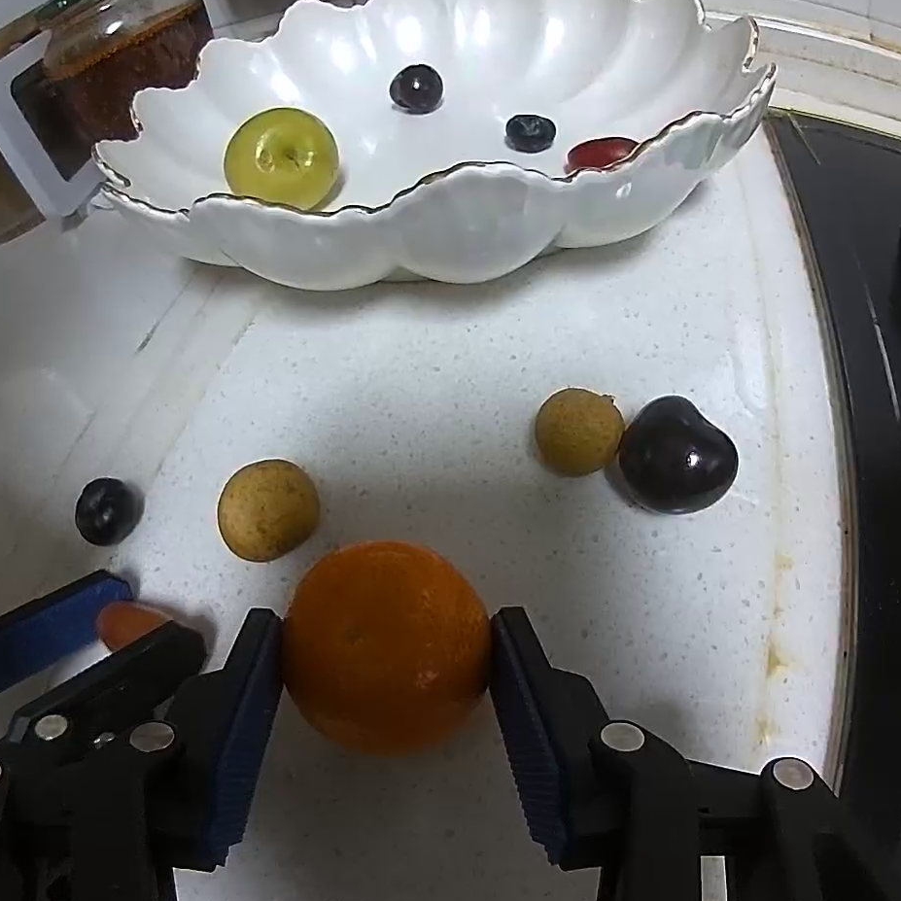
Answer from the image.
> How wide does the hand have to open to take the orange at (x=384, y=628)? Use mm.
around 40 millimeters
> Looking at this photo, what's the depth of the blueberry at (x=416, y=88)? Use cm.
around 26.6 centimeters
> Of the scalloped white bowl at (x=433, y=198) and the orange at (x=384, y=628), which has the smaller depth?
the orange
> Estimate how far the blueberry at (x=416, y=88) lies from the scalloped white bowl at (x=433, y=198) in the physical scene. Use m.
around 0.192 meters
